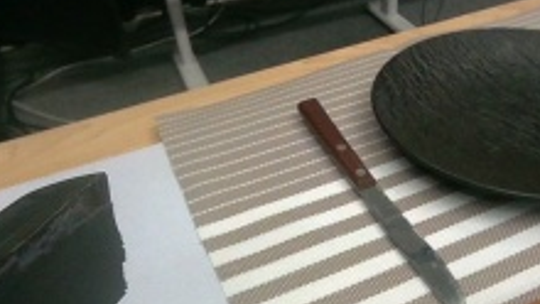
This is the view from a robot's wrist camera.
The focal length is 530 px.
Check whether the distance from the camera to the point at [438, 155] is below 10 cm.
No.
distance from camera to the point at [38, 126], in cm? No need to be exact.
It's 169 cm away.
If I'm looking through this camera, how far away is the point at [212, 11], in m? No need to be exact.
2.24 m, roughly.
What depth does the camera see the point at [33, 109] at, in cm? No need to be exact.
It's about 178 cm away.
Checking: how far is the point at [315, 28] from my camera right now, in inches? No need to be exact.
Approximately 81 in.
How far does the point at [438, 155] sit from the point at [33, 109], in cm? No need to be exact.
They're about 169 cm apart.
